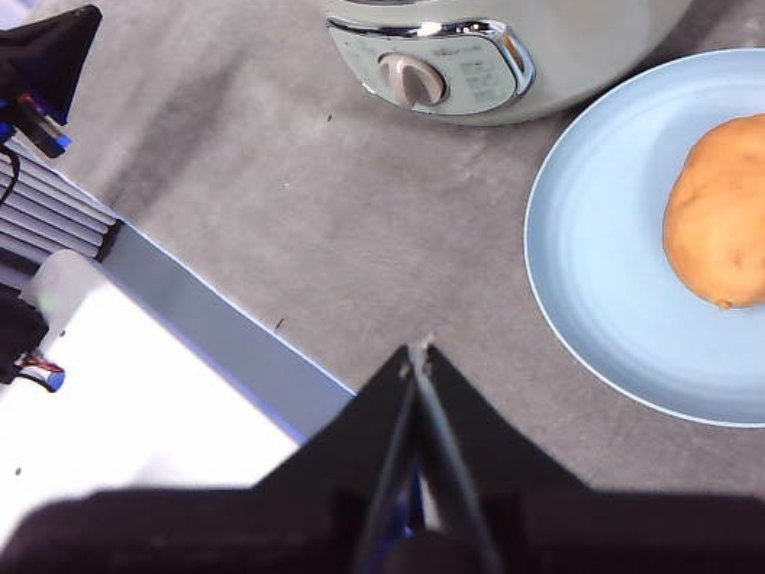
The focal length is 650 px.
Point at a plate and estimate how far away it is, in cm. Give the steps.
Location: (596, 296)
Opposite edges: (696, 54), (696, 421)
Size in pixels = 421 − 54 = 367 px
Real size ≈ 19.7 cm
Depth = focal length × real size / size in pixels = 650 × 19.7 / 367 = 34.9 cm
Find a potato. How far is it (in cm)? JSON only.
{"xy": [741, 209], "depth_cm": 28.9}
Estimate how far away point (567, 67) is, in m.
0.353
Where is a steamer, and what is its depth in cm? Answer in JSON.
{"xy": [623, 6], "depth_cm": 33.4}
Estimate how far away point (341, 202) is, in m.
0.460
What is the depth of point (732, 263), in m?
0.291
